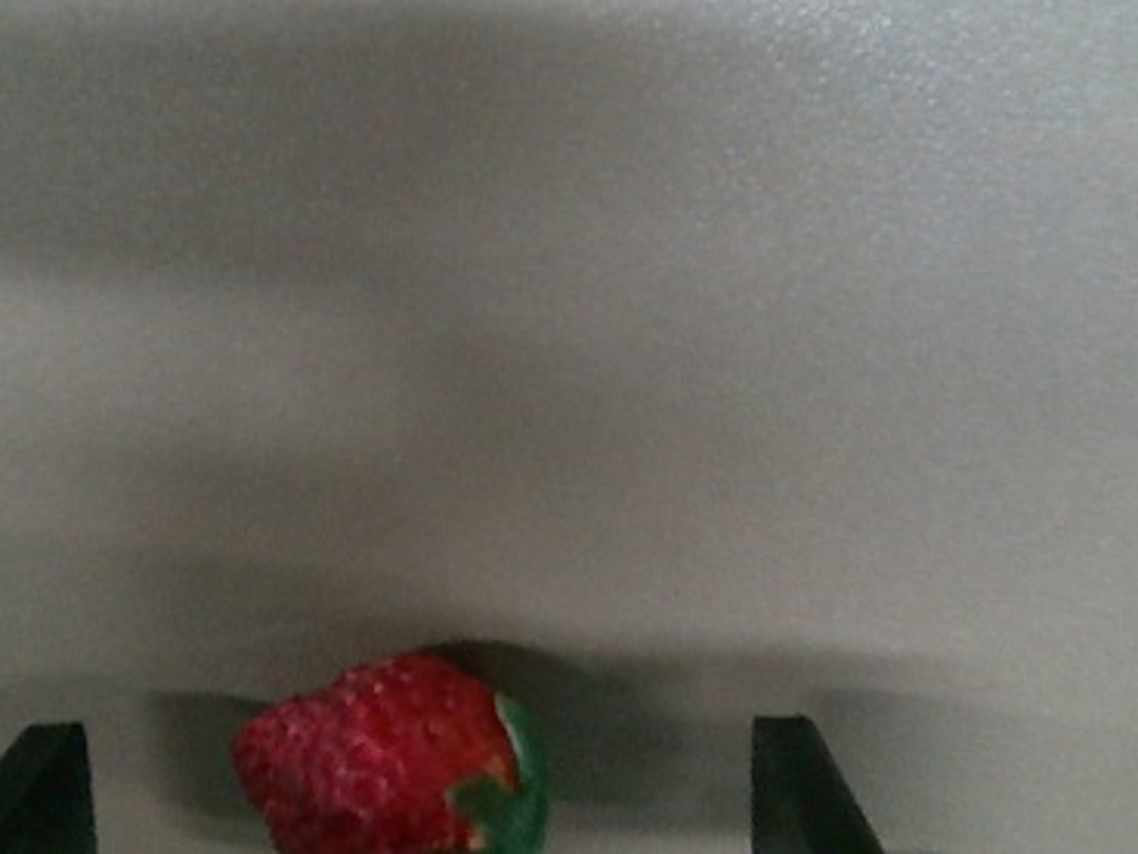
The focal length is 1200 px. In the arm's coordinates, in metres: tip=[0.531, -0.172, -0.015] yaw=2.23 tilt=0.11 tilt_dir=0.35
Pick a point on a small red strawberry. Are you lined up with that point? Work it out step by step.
Small red strawberry: pixel (394, 781)
Going straight down, the gripper lands at: (423, 750)
Offset right in the image ≈ -0.001 m
Offset up in the image ≈ 0.010 m (as if seen from straight overhead; perspective puts the point's pixel below the landing spot)
Image right, in the arm's axes = (cos(yaw), sin(yaw)) = (cos(2.23), sin(2.23)) = (-0.612, 0.790)
Image up, in the arm's axes = (-sin(yaw), cos(yaw)) = (-0.790, -0.612)
Move = offset right * image right + offset up * image up = -0.001 * (-0.612, 0.790) + 0.010 * (-0.790, -0.612) = (-0.007, -0.007) m
Goal = tip + move = (0.531, -0.172) + (-0.007, -0.007) = (0.524, -0.179) m
Length of the move = sqrt((-0.007)^2 + (-0.007)^2) = 0.010 m
Lined up (within 0.02 m)? 0.010 < 0.02, so yes
